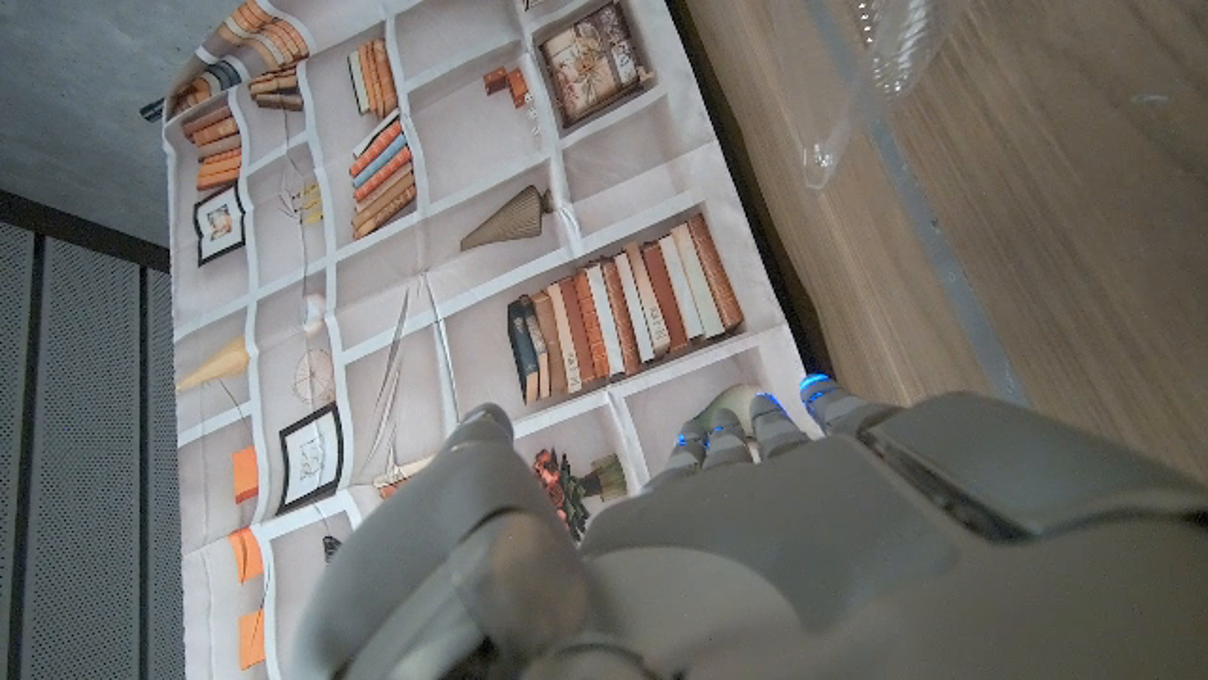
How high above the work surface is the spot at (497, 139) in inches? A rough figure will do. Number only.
11
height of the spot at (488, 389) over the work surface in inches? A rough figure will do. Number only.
14
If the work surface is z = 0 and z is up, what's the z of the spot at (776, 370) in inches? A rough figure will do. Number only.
2
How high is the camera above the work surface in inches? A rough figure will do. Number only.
6
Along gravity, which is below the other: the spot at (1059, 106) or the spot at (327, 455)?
spot at (1059, 106)
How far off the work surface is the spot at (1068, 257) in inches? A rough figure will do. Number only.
0
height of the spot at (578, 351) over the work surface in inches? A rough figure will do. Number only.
10
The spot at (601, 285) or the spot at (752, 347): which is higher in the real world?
spot at (601, 285)
